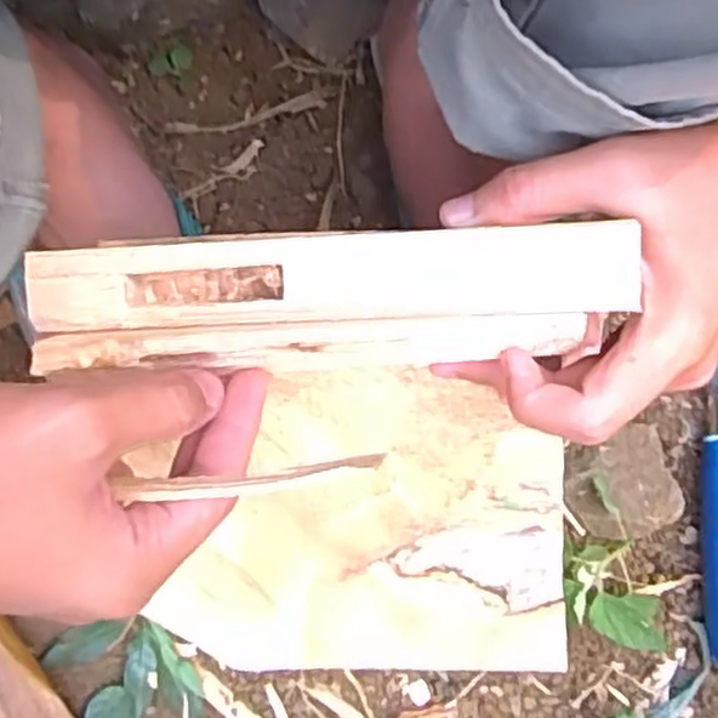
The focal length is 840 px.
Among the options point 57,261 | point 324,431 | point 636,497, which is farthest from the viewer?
point 636,497

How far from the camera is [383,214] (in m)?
0.473

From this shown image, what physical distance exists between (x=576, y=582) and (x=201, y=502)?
19.4 cm

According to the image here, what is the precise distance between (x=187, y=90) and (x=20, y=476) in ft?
1.097

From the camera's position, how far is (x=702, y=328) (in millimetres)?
289

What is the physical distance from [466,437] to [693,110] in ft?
0.516

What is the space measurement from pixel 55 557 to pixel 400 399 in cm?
17.2

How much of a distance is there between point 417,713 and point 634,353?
206 mm

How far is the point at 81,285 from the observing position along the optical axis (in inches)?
12.21

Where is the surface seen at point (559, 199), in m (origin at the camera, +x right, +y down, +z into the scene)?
(0.070, -0.055, 0.292)

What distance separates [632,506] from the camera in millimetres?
412

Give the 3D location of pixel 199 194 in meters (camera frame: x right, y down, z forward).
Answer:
(-0.090, -0.092, 0.477)

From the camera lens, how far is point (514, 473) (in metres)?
0.367

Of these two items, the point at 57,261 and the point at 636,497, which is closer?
the point at 57,261

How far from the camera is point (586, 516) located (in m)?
0.413

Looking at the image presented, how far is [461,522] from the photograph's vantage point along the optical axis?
1.220 ft

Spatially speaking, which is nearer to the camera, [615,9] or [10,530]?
[10,530]

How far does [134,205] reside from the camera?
1.323 feet

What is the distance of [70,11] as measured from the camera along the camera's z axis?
496mm

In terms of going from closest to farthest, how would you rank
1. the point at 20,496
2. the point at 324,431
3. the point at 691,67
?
the point at 20,496
the point at 691,67
the point at 324,431

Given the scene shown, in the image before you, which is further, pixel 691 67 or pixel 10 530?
pixel 691 67

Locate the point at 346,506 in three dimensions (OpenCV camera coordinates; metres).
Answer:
(-0.006, 0.067, 0.375)
